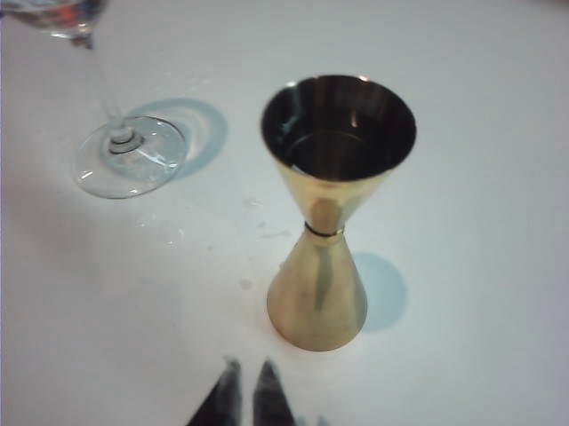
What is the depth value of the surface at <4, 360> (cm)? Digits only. 19.7
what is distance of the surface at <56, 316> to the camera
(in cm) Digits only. 21.1
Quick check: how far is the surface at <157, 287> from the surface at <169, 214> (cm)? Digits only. 4.9
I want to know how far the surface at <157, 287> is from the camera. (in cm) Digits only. 22.0
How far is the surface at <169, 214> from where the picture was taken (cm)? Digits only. 24.9
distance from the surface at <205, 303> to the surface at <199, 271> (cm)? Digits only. 2.0
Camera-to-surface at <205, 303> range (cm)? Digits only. 21.4
